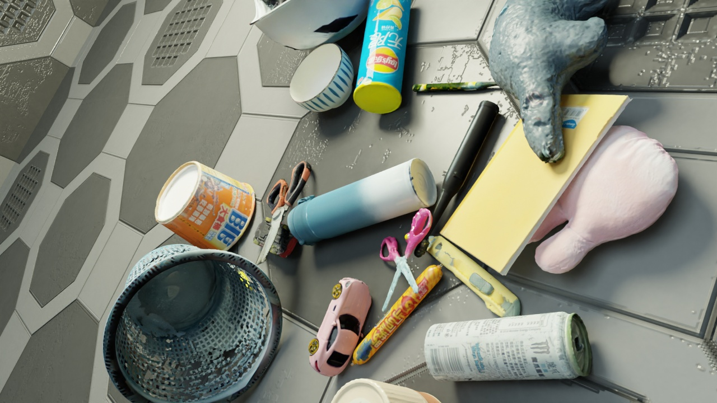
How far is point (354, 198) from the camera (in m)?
0.661
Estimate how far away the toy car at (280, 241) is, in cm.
80.7
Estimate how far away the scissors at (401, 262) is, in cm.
62.0
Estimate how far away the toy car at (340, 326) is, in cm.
62.9
